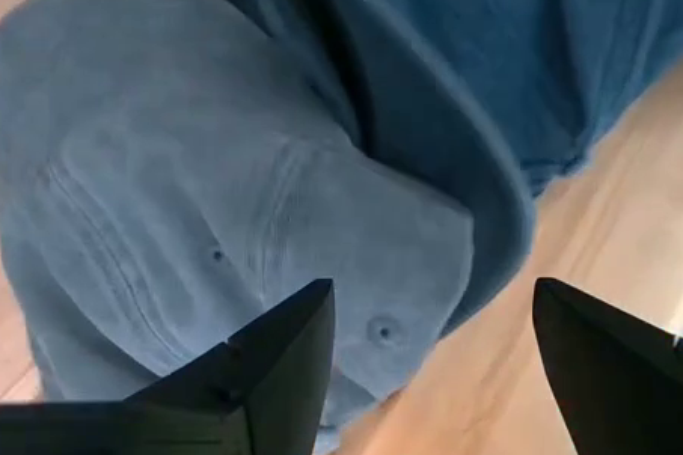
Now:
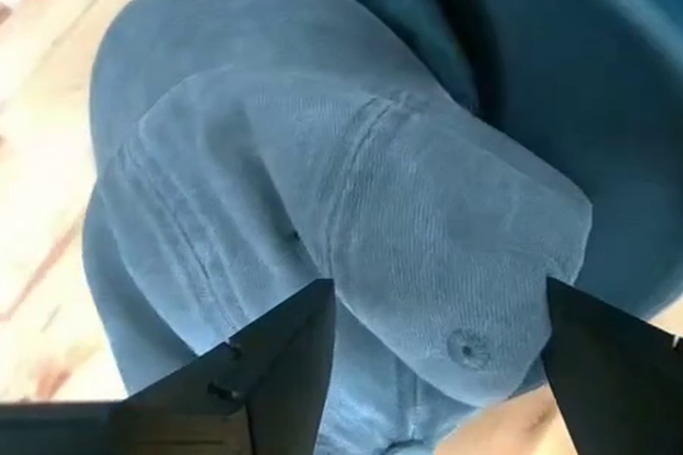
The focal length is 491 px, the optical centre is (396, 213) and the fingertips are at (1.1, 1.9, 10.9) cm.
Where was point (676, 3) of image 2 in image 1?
[496, 82]
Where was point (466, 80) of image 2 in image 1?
[353, 123]
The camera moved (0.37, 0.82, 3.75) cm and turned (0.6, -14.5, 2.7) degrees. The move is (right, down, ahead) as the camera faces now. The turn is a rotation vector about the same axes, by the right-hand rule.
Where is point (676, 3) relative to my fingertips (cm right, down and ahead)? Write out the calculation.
Match in image 1: (496, 82)
Lens distortion: small
Corrected for the turn = (496, 82) rotated by (-0.6, 14.5, -2.7) degrees = (628, 68)
Parallax in y = 68 - 3 = 65 px
Pixels from centre = 68 - 213 = -145 px
Depth = (focal length × move down - pixels from centre × move ahead) / parallax = (491 × 0.82 - (-145) × 3.75) / 65 = (402.62 - (-543.75)) / 65 = 946.37 / 65 = 14.6 cm
Right of the camera = (x - centre x) × depth / focal length = (676 - 396) × 14.6 / 491 = 8.3 cm
Down from the camera = (y - centre y) × depth / focal length = (3 - 213) × 14.6 / 491 = -6.2 cm
From the fingertips = (right, down, depth) - fingertips = (8.3, -6.2, 14.6) - (1.1, 1.9, 10.9) = (7.2, -8.1, 3.7) cm
Between the fingers? no
